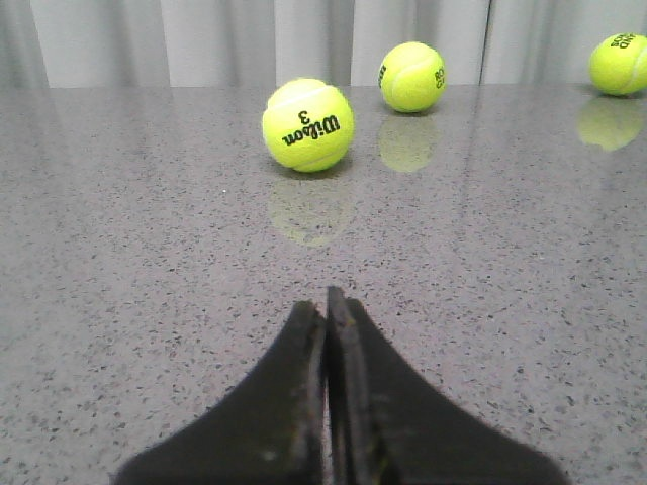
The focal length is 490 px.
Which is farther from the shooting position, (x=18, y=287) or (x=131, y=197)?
(x=131, y=197)

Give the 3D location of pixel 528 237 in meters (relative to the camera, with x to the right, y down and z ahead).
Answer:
(0.115, 0.010, 0.282)

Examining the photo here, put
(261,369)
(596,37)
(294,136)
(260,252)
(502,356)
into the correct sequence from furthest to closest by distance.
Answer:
(596,37) → (294,136) → (260,252) → (502,356) → (261,369)

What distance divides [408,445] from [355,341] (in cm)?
3.5

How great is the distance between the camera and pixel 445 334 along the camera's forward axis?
21.2 centimetres

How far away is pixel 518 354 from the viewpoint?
0.201 m

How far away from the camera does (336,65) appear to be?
2.020 feet

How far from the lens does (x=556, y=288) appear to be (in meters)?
0.239

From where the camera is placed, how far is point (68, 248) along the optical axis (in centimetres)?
28.6

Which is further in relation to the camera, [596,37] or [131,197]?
[596,37]

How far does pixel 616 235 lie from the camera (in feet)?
0.921

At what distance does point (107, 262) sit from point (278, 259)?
93 mm

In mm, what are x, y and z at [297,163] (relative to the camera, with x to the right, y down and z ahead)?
(-19, -41, 353)

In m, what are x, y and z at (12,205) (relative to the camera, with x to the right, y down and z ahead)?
(-0.212, -0.010, 0.340)

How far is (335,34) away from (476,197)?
13.80 inches

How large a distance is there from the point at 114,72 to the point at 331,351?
0.617m

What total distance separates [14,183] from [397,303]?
0.309m

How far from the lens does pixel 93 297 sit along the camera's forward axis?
0.243m

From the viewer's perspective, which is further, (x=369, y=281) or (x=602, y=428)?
(x=369, y=281)

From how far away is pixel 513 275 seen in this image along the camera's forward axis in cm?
25.0

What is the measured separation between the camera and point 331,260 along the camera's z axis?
267 millimetres

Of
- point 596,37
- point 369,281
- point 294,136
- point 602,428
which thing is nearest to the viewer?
point 602,428

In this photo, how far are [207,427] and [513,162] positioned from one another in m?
0.363
